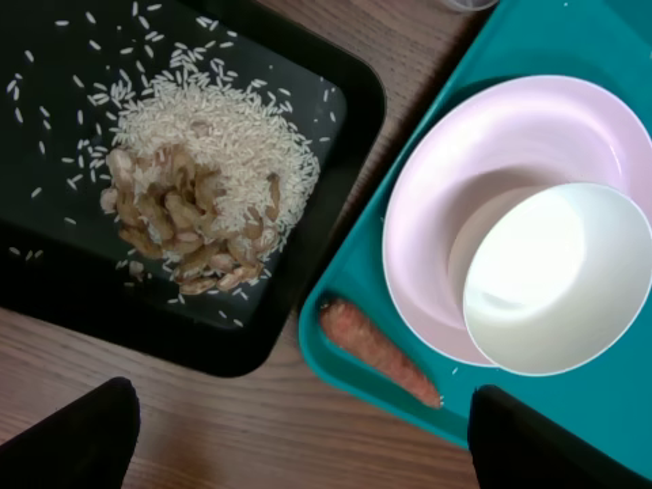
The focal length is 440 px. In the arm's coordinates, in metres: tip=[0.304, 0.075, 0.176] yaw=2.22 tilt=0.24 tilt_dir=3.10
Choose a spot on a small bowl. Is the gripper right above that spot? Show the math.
Small bowl: at (563, 265)
Where the gripper would land: (259, 227)
Offset right in the picture ≈ 0.203 m
Offset up in the picture ≈ -0.032 m
Picture right, in the arm's axes = (cos(yaw), sin(yaw)) = (cos(2.22), sin(2.22)) = (-0.605, 0.797)
Picture up, in the arm's axes = (-sin(yaw), cos(yaw)) = (-0.797, -0.605)
Move = offset right · picture right + offset up · picture up = 0.203 · (-0.605, 0.797) + (-0.032) · (-0.797, -0.605) = (-0.097, 0.181) m
Target = tip + move = (0.304, 0.075) + (-0.097, 0.181) = (0.207, 0.256) m
Length of the move = √((-0.097)² + 0.181²) = 0.205 m
Lined up (within 0.02 m)? 0.205 ≥ 0.02, so no
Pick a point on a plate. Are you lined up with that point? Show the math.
Plate: at (544, 131)
Where the gripper would land: (259, 227)
Offset right in the picture ≈ 0.175 m
Offset up in the picture ≈ 0.055 m
Picture right, in the arm's axes = (cos(yaw), sin(yaw)) = (cos(2.22), sin(2.22)) = (-0.605, 0.797)
Picture up, in the arm's axes = (-sin(yaw), cos(yaw)) = (-0.797, -0.605)
Move = offset right · picture right + offset up · picture up = 0.175 · (-0.605, 0.797) + 0.055 · (-0.797, -0.605) = (-0.150, 0.106) m
Target = tip + move = (0.304, 0.075) + (-0.150, 0.106) = (0.154, 0.181) m
Length of the move = √((-0.150)² + 0.106²) = 0.184 m
Lined up (within 0.02 m)? 0.184 ≥ 0.02, so no
